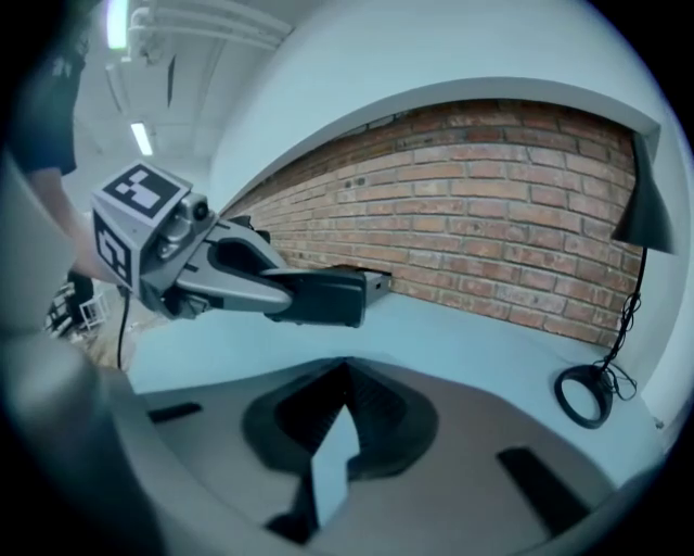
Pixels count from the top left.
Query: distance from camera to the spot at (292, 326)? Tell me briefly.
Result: Depth: 414 millimeters.
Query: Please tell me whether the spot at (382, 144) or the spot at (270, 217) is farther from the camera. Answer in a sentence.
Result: The spot at (270, 217) is further.
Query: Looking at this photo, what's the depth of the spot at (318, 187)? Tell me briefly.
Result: About 771 millimeters.
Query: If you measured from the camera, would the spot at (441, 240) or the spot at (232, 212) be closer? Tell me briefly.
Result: Should be the spot at (441, 240).
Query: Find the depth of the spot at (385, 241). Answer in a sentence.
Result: I'd estimate 600 millimeters.
